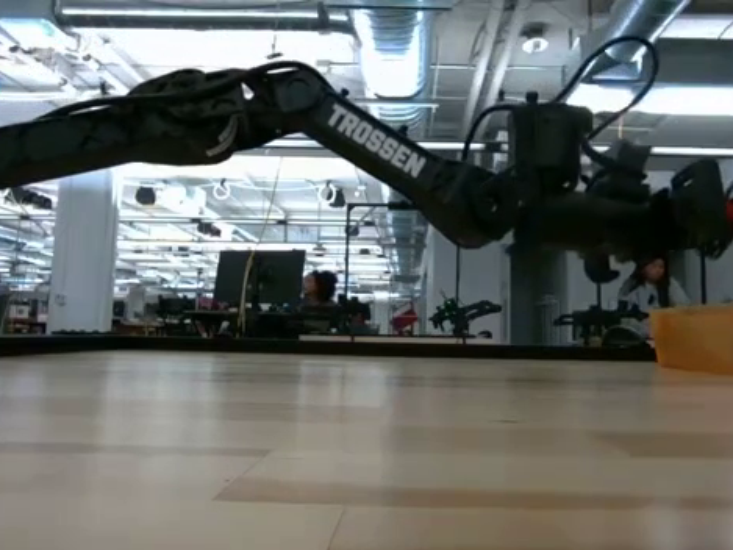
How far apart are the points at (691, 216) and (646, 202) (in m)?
0.061
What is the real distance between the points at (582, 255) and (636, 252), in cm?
4.8
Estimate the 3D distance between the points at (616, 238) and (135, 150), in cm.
41.2
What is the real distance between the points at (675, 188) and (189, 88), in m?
0.400
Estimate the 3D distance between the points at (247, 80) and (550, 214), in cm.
27.2
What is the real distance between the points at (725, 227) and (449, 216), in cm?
21.8
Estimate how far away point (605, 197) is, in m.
0.460
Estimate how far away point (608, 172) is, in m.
0.488
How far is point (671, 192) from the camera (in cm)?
43.5
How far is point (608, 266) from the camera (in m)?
0.534
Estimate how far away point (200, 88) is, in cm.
38.8
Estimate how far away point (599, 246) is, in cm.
45.8
